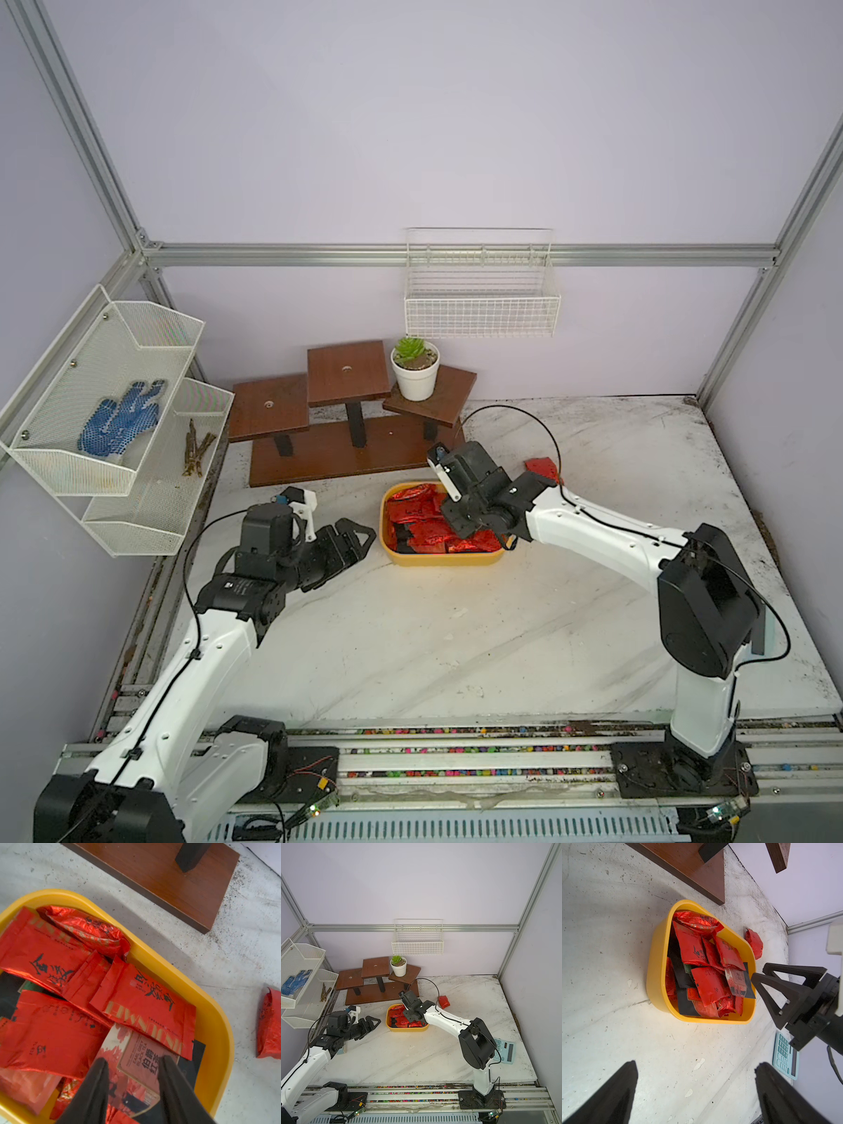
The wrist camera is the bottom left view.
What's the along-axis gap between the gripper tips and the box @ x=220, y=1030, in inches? 2.6 inches
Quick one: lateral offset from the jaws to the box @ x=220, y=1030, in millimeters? 88 millimeters right
